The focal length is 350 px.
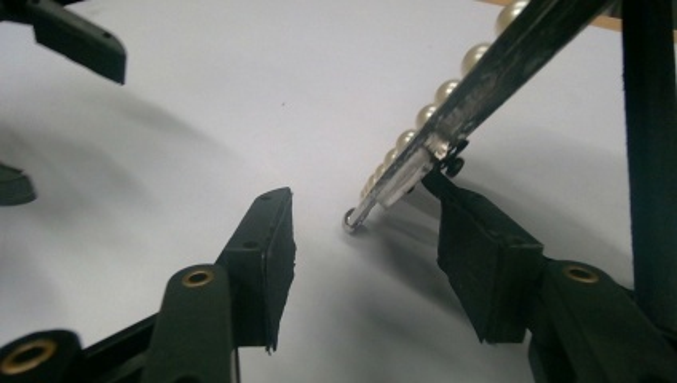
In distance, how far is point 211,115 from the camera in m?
0.229

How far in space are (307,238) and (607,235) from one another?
142 mm

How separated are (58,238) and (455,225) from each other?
0.179 meters

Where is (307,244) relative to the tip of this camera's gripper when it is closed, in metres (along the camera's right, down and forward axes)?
(-0.023, 0.018, 0.047)

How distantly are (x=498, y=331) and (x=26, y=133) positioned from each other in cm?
27.9

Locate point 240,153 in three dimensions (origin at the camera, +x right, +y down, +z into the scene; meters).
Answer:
(-0.057, -0.022, 0.203)

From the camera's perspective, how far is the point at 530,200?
0.178 metres

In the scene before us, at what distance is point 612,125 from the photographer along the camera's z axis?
0.220 meters

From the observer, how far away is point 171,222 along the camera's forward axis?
169mm

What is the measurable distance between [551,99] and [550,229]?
121 millimetres

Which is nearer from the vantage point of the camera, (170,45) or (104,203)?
(104,203)

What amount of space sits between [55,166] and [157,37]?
0.552 feet

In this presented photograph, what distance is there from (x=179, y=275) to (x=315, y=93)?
0.655ft

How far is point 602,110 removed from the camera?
0.231 metres

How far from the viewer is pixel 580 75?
10.30 inches

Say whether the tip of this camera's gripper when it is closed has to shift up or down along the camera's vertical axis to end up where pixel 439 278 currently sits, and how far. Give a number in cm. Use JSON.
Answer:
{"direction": "down", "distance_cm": 3.1}

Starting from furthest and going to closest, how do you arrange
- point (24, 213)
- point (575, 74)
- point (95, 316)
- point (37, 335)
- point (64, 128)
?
point (575, 74)
point (64, 128)
point (24, 213)
point (95, 316)
point (37, 335)

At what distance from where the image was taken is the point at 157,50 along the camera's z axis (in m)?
0.292

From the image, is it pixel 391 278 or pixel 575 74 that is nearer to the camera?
pixel 391 278

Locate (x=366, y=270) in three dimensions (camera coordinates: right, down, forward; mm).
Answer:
(12, 34, 151)

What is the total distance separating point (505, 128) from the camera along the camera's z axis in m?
0.218

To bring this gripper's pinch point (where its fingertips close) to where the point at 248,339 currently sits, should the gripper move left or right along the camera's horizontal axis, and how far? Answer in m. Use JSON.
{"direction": "left", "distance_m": 0.028}

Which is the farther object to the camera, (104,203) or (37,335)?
(104,203)

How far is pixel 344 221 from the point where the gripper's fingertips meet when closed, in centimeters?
5.7

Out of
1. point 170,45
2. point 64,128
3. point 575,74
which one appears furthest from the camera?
point 170,45

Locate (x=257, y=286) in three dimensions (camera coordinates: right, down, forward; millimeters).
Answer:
(-16, 19, 70)

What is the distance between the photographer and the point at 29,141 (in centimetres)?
21.1
